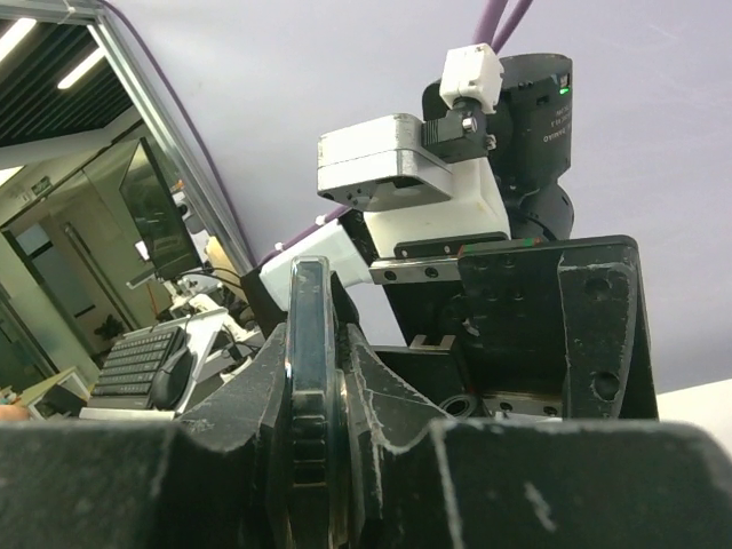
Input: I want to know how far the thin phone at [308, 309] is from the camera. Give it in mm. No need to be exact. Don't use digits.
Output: one hundred sixteen millimetres
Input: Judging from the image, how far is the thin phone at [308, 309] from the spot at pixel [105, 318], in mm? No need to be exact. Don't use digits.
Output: six thousand one hundred twenty-one millimetres
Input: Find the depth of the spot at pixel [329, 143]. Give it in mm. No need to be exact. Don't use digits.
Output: one hundred eighty-five millimetres
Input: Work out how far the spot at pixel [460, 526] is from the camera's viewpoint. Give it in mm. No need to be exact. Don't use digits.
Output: thirty-three millimetres
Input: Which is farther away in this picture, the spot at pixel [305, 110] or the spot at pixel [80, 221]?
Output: the spot at pixel [80, 221]
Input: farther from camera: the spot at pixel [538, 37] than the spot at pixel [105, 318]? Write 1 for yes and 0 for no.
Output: 0
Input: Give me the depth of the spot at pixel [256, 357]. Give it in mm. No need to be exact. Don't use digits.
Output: one hundred ten millimetres
